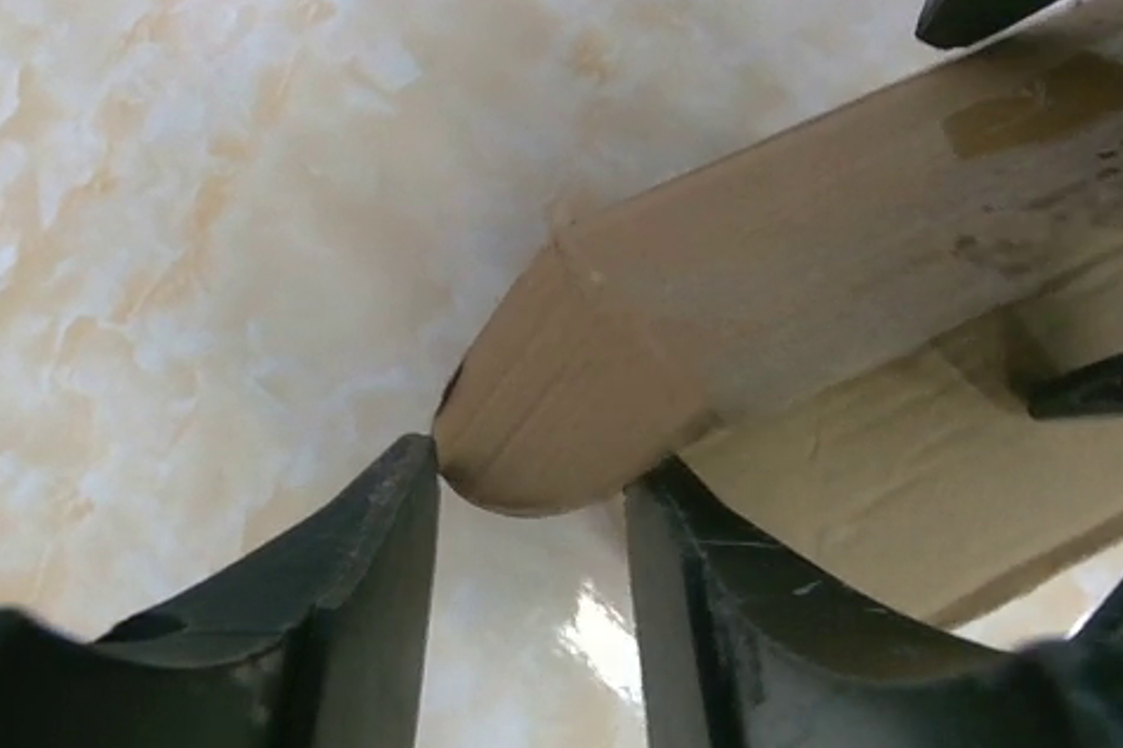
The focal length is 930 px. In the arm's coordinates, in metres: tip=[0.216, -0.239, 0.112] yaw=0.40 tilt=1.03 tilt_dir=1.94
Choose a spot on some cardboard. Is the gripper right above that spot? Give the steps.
Cardboard: pixel (805, 260)
Spot straight below the gripper: (527, 457)
Offset right in the picture ≈ 0.038 m
Offset up in the picture ≈ 0.026 m
Picture right, in the arm's axes = (cos(yaw), sin(yaw)) = (cos(0.40), sin(0.40)) = (0.921, 0.389)
Picture up, in the arm's axes = (-sin(yaw), cos(yaw)) = (-0.389, 0.921)
Move = offset right × picture right + offset up × picture up = 0.038 × (0.921, 0.389) + 0.026 × (-0.389, 0.921) = (0.025, 0.039) m
New position = tip + move = (0.216, -0.239) + (0.025, 0.039) = (0.241, -0.200) m
Length of the move = √(0.025² + 0.039²) = 0.046 m
Lined up (within 0.02 m)? 0.046 ≥ 0.02, so no
